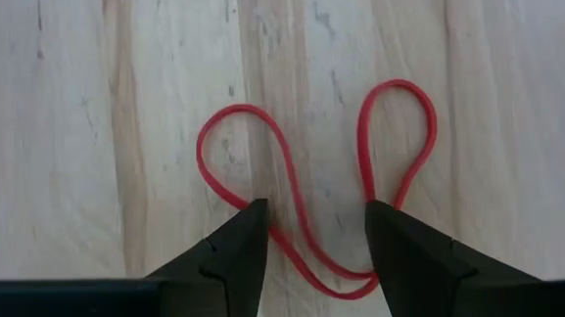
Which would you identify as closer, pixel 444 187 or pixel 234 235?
pixel 234 235

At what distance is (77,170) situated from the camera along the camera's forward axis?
0.392 feet

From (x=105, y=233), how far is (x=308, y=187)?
0.079m

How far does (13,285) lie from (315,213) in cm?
9.5

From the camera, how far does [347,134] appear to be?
119mm

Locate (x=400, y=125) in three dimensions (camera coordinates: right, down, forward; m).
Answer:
(0.045, -0.012, 0.119)

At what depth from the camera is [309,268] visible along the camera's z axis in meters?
0.120

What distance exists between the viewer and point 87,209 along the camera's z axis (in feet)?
0.394

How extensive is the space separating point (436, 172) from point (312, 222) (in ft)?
0.167

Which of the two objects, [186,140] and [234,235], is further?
[186,140]

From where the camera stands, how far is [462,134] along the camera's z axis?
11.9 centimetres

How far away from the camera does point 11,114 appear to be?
0.119 metres

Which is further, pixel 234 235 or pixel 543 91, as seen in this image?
pixel 543 91

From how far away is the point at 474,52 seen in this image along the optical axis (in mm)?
118

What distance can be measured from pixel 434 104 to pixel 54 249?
0.154 m

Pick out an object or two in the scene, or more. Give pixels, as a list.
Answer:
- thin red rubber band (291, 191)

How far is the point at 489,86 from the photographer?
0.119m

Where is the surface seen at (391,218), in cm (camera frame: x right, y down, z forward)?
(3.0, 1.7, 8.8)
